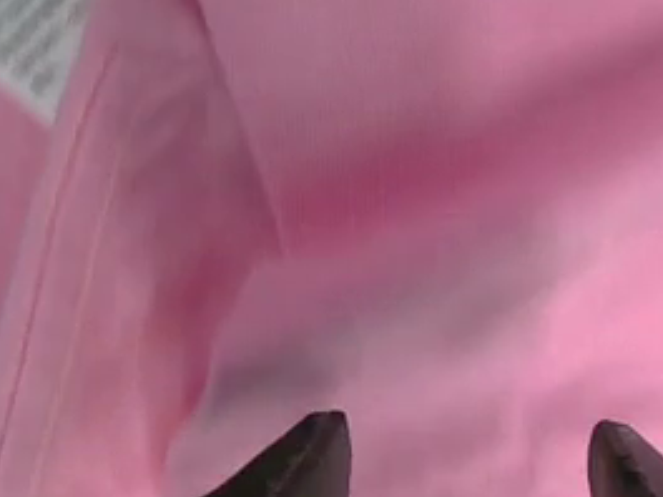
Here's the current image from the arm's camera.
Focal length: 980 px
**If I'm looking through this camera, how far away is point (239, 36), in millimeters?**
144

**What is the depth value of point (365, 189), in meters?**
0.157

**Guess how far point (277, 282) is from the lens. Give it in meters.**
0.161

